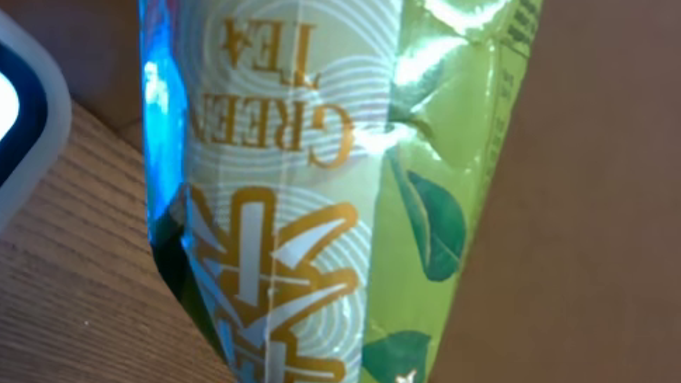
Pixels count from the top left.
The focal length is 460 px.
From where the camera sits, does the surface at (86, 48) lie nearer than the surface at (278, 79)? True or false?
False.
Estimate depth: the surface at (589, 291). (in centimeters)
32.6cm.
Would you say the surface at (104, 361) lies more than 35cm from where the camera is? True or false?
False.
distance from camera to the surface at (407, 136) in centimeters?
6.3cm.
Depth estimate for the surface at (2, 138), please. (in centimeters)
11.9cm.
How far off is the surface at (164, 362) from whoever took this picture in centimeters?
22.7cm.
Can you measure the surface at (86, 48) to the surface at (104, 361) in centimeters?
14.2cm.
